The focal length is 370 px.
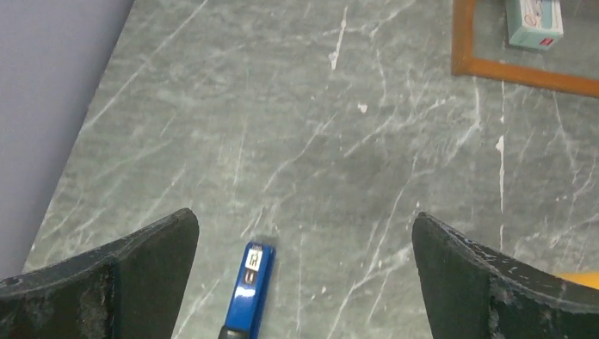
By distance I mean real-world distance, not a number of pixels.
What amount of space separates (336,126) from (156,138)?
214 millimetres

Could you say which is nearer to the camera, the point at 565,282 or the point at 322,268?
the point at 565,282

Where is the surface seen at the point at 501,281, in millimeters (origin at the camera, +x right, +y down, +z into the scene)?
(43, 24, 76)

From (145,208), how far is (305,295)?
0.652 ft

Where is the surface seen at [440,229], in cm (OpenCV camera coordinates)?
(4.5, 1.9, 11.6)

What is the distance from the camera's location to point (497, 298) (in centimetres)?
7.6

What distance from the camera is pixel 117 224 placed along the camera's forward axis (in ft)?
1.35

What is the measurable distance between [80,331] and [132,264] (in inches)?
0.88

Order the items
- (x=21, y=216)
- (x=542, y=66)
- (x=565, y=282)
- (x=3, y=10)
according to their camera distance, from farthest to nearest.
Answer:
(x=542, y=66) → (x=21, y=216) → (x=3, y=10) → (x=565, y=282)

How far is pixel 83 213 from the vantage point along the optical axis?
41.3 centimetres

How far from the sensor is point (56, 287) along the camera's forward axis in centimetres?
7.4

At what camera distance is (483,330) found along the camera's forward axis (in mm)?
82

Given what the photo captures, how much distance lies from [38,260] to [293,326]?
27.5cm

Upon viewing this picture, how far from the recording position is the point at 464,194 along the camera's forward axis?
42.5cm

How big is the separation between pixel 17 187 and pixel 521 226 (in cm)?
54.6

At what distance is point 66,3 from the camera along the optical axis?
1.345 feet

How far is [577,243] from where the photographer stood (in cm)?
40.8

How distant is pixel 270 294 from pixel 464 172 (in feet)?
0.87

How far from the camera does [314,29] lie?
19.51 inches

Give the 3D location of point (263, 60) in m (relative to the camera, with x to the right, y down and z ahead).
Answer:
(-0.045, -0.139, 0.479)

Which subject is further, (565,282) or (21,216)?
(21,216)

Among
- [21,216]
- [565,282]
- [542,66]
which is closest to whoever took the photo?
[565,282]

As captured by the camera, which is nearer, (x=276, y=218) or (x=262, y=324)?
(x=262, y=324)
